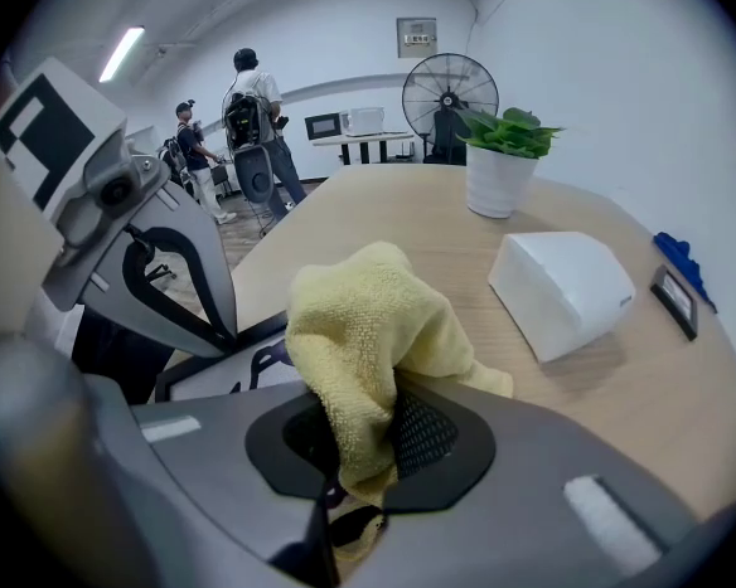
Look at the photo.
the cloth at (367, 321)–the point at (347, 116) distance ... 2153 mm
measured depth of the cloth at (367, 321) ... 79 mm
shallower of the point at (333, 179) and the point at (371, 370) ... the point at (371, 370)
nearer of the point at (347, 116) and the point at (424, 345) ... the point at (424, 345)
